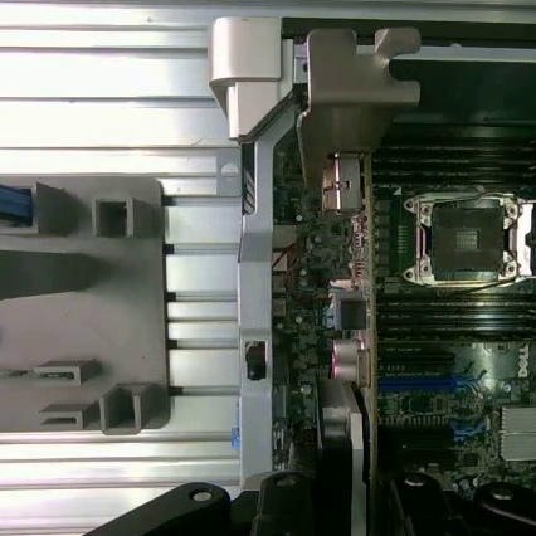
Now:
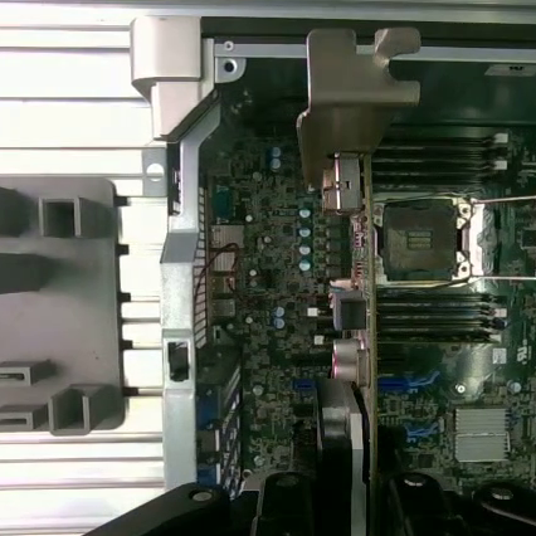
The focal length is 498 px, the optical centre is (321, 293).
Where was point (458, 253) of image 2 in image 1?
[505, 253]
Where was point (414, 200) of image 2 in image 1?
[462, 200]
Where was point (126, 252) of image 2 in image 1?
[172, 251]
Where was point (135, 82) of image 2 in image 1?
[212, 82]
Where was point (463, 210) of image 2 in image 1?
[510, 210]
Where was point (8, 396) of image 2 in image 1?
[57, 396]
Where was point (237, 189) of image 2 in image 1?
[286, 189]
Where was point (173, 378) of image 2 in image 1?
[251, 376]
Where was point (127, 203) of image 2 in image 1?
[173, 202]
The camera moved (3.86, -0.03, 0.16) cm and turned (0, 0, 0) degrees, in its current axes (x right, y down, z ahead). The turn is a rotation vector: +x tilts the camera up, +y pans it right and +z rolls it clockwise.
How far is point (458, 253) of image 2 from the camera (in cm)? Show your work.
Match in image 1: (505, 253)
Lens distortion: small
With the camera's turn undone = (505, 253) rotated by (0, 0, 0) degrees = (505, 253)
Disparity in x = 505 − 458 = 47 px
Pixels from centre = 505 − 321 = 184 px
Depth = (focal length × move right − pixels from centre × move ahead) / disparity = (498 × 3.86 − 184 × 0.16) / 47 = (1922.28 − 29.44) / 47 = 1892.84 / 47 = 40.3 cm
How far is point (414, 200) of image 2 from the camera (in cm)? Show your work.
Match in image 1: (462, 200)
Lens distortion: small
With the camera's turn undone = (462, 200) rotated by (0, 0, 0) degrees = (462, 200)
Disparity in x = 462 − 414 = 48 px
Pixels from centre = 462 − 321 = 141 px
Depth = (focal length × move right − pixels from centre × move ahead) / disparity = (498 × 3.86 − 141 × 0.16) / 48 = (1922.28 − 22.56) / 48 = 1899.72 / 48 = 39.6 cm
